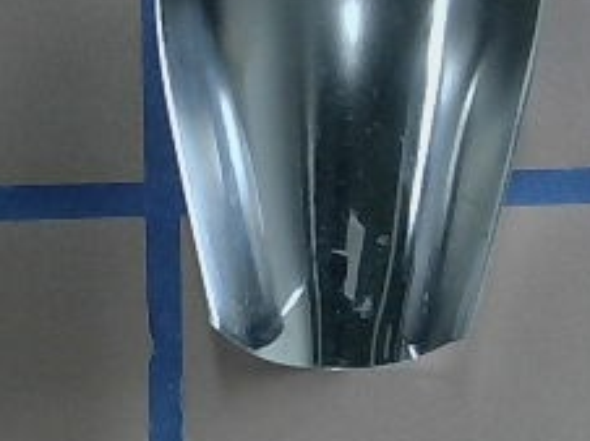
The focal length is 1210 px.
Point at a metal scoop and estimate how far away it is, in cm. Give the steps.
Position in the image: (348, 142)
Endpoints: (155, 7), (539, 7)
Size in the image = 539 − 155 = 384 px
Actual size ≈ 9.7 cm
Distance from the camera = focal length × actual size ÷ size in the image = 1210 × 9.7 ÷ 384 = 30.6 cm
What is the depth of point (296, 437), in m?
0.343
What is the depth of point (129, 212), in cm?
34.6
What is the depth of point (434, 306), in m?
0.318
